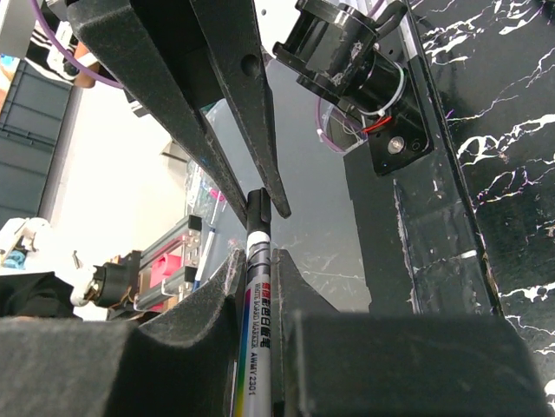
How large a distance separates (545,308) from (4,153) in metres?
2.329

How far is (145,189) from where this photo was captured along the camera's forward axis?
2422 millimetres

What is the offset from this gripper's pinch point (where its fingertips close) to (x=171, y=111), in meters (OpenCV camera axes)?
(-0.036, -0.058, 0.004)

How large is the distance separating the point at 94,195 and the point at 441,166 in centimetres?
220.5

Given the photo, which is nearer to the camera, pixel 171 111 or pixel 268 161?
pixel 171 111

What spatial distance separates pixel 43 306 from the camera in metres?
0.877

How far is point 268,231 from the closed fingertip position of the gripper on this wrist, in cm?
1.8

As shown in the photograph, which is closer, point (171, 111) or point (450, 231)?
point (171, 111)

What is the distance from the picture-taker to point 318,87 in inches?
14.23

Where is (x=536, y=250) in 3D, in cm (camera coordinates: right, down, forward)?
(19.6, 3.2, 28.1)

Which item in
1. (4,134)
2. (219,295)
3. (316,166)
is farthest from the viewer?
(4,134)

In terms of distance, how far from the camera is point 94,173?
2237 millimetres

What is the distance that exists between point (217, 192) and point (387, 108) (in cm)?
39.2

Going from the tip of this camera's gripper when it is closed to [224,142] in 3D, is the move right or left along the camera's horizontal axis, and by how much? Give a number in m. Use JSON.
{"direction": "left", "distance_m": 0.088}

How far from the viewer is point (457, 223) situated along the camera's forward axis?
1.111 ft

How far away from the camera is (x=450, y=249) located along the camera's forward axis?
1.106 feet

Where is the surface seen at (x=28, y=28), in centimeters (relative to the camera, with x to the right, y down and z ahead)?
(-52.0, -37.5, 78.1)

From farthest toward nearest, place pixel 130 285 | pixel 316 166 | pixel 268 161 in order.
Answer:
pixel 130 285 > pixel 316 166 > pixel 268 161

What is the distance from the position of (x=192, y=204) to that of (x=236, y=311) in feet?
2.436

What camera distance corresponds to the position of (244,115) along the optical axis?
16.1 centimetres

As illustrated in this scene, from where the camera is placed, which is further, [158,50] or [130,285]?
[130,285]

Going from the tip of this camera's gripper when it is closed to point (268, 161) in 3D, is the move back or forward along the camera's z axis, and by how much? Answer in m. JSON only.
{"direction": "forward", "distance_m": 0.026}

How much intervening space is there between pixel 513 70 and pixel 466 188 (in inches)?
4.41

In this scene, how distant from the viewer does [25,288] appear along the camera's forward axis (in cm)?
87.2

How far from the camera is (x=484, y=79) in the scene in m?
0.351

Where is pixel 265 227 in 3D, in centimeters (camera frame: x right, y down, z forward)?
(-0.5, 0.8, 16.5)

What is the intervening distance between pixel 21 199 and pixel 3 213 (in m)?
0.105
